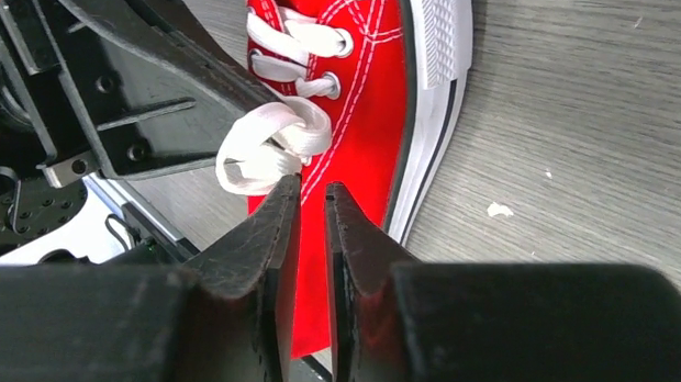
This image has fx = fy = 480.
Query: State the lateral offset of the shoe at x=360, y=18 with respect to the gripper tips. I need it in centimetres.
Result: 1.6 cm right.
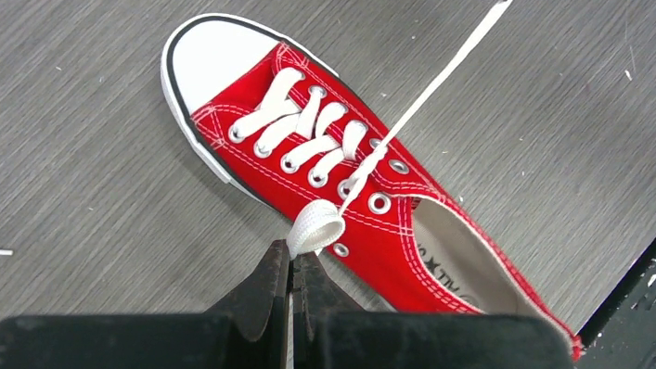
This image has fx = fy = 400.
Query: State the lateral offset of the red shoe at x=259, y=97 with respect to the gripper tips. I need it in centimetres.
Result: 1.6 cm left.
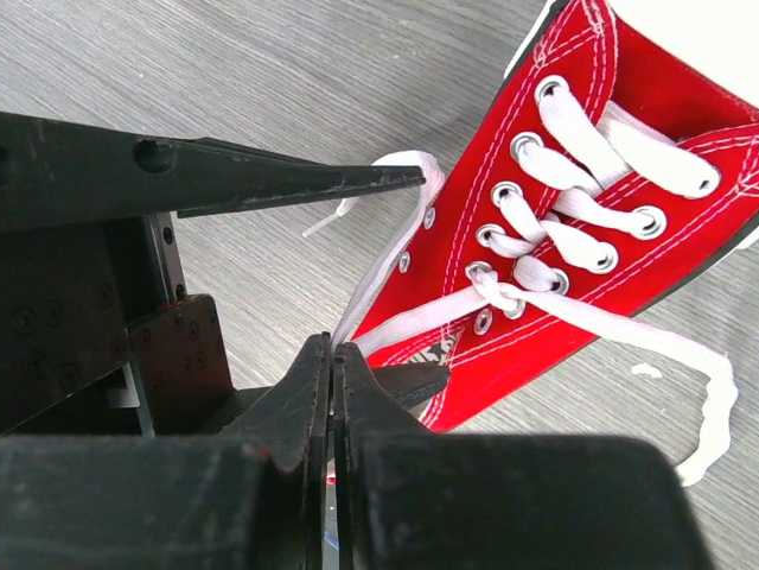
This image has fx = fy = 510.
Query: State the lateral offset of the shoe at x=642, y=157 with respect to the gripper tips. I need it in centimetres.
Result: 8.4 cm right.
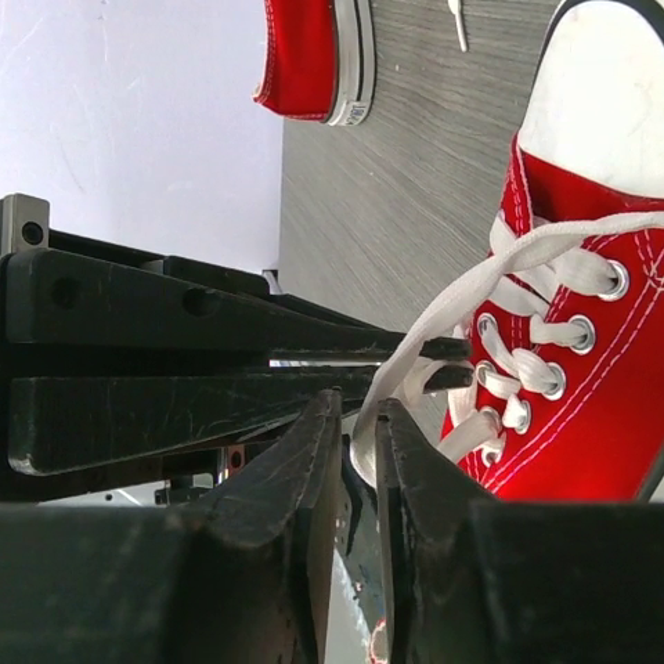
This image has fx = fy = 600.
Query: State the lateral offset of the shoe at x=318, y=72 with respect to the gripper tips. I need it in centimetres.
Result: 2.8 cm left.
